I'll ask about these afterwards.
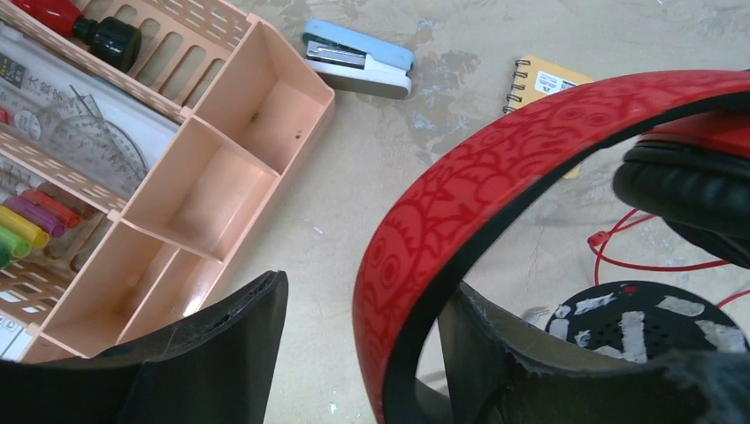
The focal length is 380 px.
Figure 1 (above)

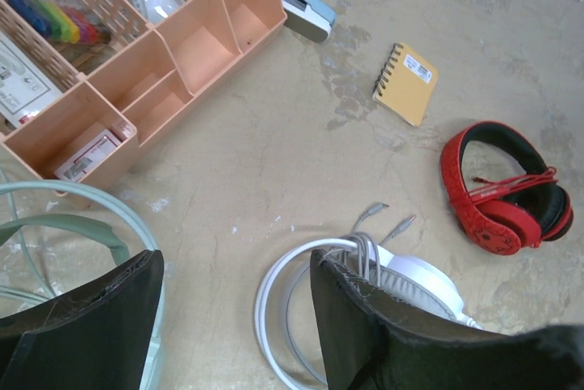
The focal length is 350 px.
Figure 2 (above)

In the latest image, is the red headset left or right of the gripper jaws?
Right.

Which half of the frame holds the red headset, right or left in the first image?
Right.

